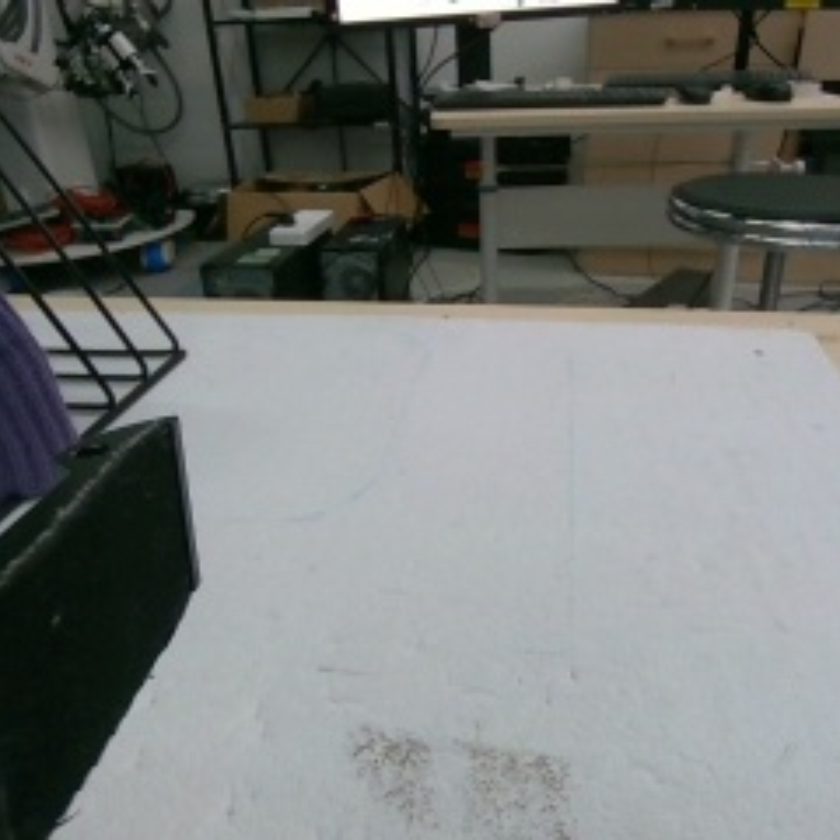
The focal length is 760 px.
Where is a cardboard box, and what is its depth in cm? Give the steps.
Position in the image: (355, 194)
Edge pixels: (229, 209), (410, 189)
Size in pixels = sqrt((410 - 229)^2 + (209 - 189)^2) = 182 px
Real size: about 64.4 cm
Distance from the camera = focal length * real size / size in pixels = 760 * 64.4 / 182 = 268.9 cm
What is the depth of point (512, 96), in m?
1.433
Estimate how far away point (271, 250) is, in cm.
169.0
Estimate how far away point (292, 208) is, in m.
2.584
